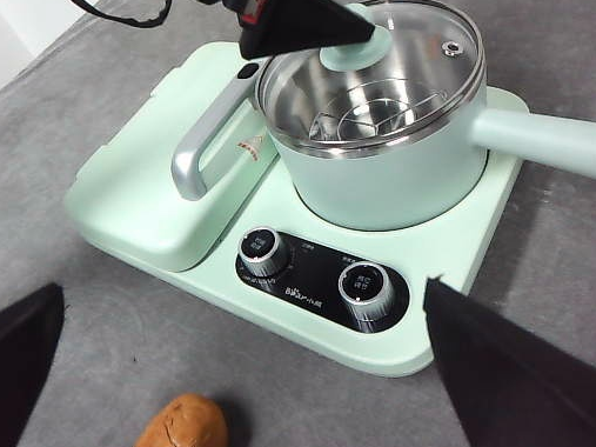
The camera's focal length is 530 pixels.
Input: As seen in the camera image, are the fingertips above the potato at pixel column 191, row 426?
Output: yes
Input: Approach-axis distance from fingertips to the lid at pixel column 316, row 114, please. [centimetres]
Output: approximately 29.6 cm
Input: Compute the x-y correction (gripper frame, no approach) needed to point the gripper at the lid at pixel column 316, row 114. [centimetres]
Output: 5.7 cm to the right; 3.6 cm down
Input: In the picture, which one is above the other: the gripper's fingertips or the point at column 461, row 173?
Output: the point at column 461, row 173
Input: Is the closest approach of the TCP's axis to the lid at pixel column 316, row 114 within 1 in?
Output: no
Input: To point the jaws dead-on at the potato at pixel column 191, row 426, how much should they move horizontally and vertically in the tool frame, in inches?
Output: 1.4 in to the left; 8.3 in down
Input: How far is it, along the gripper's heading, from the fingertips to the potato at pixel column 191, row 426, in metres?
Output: approximately 0.162 m
